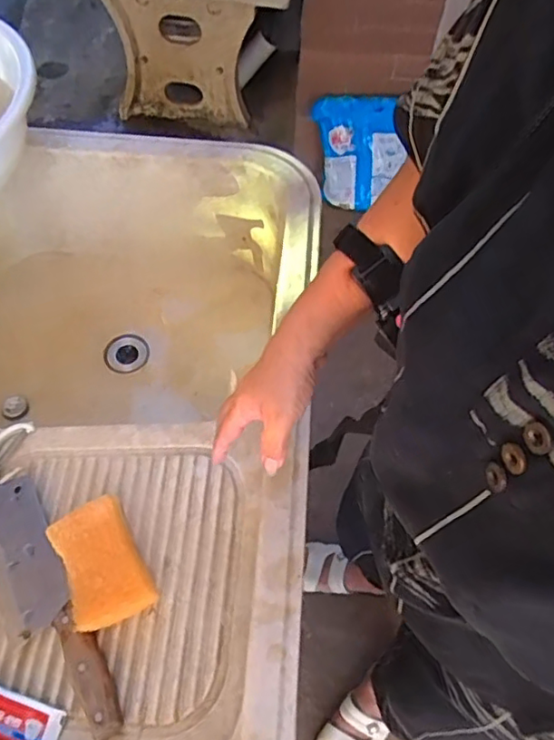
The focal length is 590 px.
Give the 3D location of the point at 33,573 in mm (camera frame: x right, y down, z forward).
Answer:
(-244, 203, 593)

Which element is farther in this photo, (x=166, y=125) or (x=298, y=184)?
(x=166, y=125)

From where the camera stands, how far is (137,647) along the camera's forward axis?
0.548 m

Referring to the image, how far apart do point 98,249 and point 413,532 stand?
30.37 inches

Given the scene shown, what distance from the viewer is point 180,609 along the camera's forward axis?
55.3 cm

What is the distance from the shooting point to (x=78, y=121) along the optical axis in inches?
79.35

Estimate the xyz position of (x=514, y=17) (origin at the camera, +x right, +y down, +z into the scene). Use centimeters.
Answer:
(10.9, -16.1, 27.2)

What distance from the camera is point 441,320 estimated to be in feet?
0.976

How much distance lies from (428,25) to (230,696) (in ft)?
4.793

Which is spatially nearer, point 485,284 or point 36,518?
point 485,284

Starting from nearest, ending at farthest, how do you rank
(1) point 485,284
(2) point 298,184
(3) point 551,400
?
(3) point 551,400, (1) point 485,284, (2) point 298,184

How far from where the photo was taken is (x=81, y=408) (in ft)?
2.797

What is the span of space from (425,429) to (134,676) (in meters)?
0.395

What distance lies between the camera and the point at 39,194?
0.884 m

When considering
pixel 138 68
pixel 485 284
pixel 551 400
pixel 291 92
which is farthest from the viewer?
pixel 291 92

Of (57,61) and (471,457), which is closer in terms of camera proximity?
(471,457)

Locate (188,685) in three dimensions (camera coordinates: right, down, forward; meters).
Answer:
(-0.078, 0.277, 0.521)

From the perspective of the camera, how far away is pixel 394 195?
1.490 ft

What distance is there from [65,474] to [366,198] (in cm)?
130.3

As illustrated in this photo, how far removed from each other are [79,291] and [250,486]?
516mm

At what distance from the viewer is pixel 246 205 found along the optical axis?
2.811 ft

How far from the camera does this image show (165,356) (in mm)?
902

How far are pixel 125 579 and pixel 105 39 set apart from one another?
2.321m
